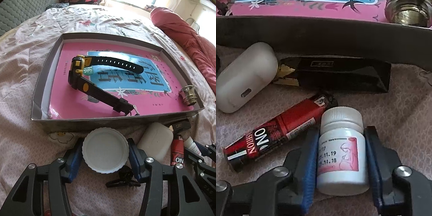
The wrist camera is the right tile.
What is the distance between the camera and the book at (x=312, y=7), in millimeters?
174 mm.
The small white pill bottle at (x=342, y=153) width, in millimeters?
24 mm.
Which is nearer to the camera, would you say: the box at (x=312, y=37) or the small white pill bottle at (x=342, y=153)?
The small white pill bottle.
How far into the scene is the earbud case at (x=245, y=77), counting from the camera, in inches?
5.0 in.
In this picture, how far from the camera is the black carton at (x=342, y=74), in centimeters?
13.0 cm.
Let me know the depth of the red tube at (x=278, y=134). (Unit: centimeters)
11.3 cm.
